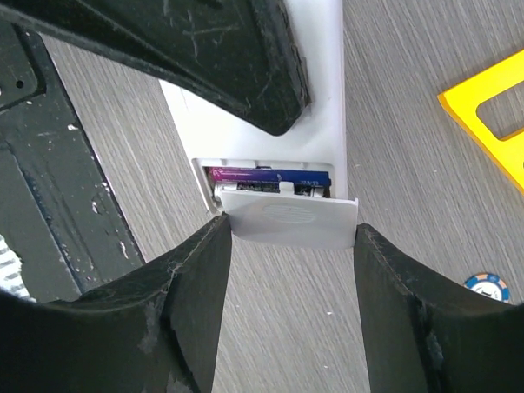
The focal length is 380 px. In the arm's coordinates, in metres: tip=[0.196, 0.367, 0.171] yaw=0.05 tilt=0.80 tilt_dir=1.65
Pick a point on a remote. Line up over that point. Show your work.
Remote: pixel (316, 80)
Spot straight below the gripper: (292, 228)
Offset right in the image ≈ 0.008 m
Offset up in the image ≈ 0.049 m
Image right, in the arm's axes = (cos(yaw), sin(yaw)) = (cos(0.05), sin(0.05)) = (0.999, 0.050)
Image up, in the arm's axes = (-sin(yaw), cos(yaw)) = (-0.050, 0.999)
Move = offset right * image right + offset up * image up = 0.008 * (0.999, 0.050) + 0.049 * (-0.050, 0.999) = (0.006, 0.049) m
Target = tip + move = (0.196, 0.367) + (0.006, 0.049) = (0.202, 0.416) m
Length of the move = sqrt(0.006^2 + 0.049^2) = 0.049 m
Already lined up (within 0.02 m)? 0.049 >= 0.02, so no
